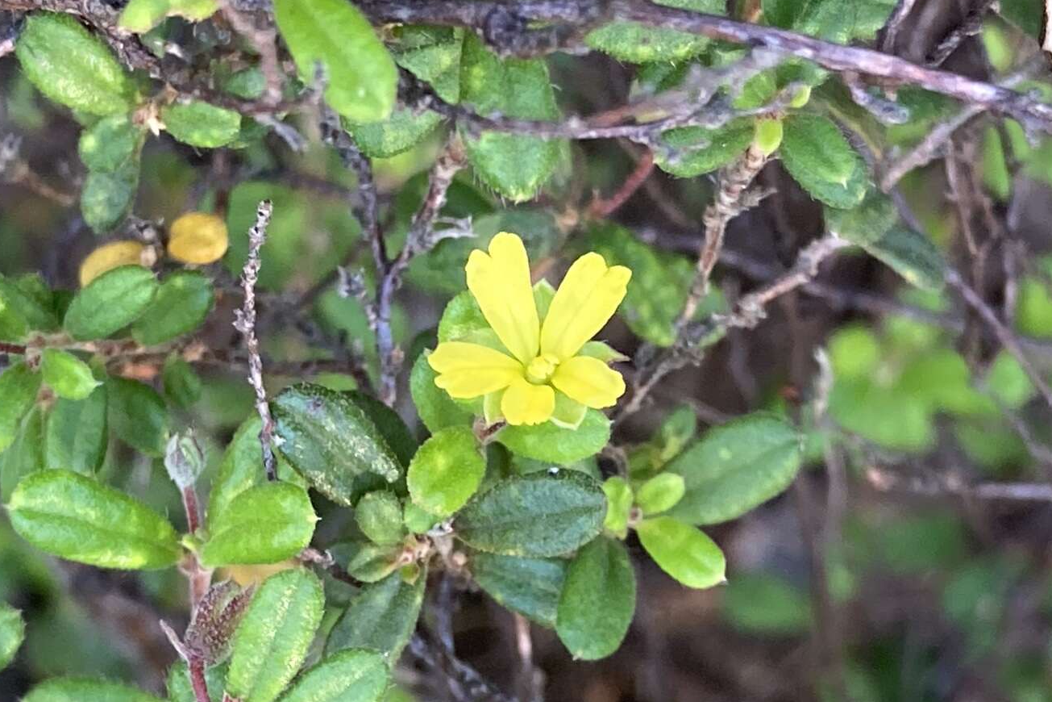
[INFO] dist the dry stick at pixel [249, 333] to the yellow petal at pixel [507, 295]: 2.3 centimetres
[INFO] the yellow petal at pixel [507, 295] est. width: 0.5 centimetres
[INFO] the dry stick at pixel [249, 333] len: 2.5 centimetres
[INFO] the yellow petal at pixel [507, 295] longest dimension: 1.1 centimetres
